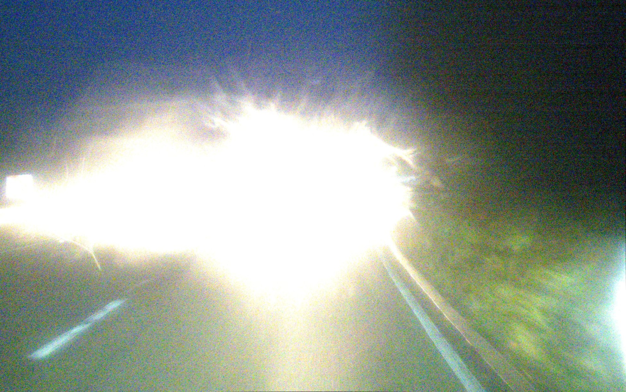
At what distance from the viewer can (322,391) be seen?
26.4 ft

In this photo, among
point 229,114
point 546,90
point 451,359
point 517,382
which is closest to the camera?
point 517,382

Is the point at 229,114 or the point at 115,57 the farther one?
the point at 229,114

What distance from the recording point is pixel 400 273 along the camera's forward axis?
1748 centimetres

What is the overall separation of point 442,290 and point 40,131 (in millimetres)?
14305

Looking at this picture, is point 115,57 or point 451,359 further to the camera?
point 115,57

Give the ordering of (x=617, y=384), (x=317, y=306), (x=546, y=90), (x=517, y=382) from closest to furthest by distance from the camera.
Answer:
(x=617, y=384) → (x=517, y=382) → (x=317, y=306) → (x=546, y=90)

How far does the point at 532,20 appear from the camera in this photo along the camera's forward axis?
2007 cm

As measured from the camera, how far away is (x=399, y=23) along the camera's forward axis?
41688mm

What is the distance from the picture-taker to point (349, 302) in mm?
13261

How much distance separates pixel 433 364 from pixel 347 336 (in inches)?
67.1

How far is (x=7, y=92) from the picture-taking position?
81.8ft

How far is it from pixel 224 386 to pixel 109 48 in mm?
18389

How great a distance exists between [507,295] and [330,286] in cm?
388

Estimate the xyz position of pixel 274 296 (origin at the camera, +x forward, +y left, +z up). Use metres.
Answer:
(13.73, 0.45, -1.27)

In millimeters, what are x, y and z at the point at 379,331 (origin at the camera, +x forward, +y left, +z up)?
(11094, -682, -1369)

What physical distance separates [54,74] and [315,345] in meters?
16.7

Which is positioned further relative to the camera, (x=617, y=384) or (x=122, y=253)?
(x=122, y=253)

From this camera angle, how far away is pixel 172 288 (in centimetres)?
1432

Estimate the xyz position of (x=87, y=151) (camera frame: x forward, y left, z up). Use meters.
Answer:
(25.32, 5.05, 0.91)

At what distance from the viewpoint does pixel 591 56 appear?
18.6 m

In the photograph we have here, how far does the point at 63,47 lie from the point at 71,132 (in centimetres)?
188

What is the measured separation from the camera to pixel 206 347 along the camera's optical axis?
9.81 m
